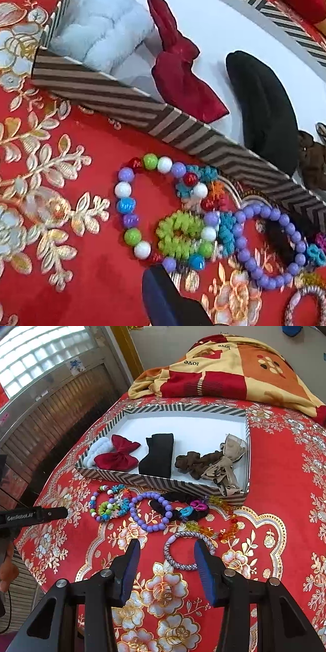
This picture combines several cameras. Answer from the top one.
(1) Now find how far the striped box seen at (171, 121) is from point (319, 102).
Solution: Approx. 26.8 cm
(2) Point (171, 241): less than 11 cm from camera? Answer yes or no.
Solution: No
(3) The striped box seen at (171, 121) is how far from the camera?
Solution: Approx. 18.7 cm
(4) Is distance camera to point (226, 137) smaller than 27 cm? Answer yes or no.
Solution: Yes
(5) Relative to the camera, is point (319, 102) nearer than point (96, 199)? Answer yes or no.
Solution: No
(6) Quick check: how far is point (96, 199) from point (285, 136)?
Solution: Approx. 15.4 cm
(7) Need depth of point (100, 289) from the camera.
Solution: Approx. 16.1 cm
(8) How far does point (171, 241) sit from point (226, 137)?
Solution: Approx. 6.9 cm
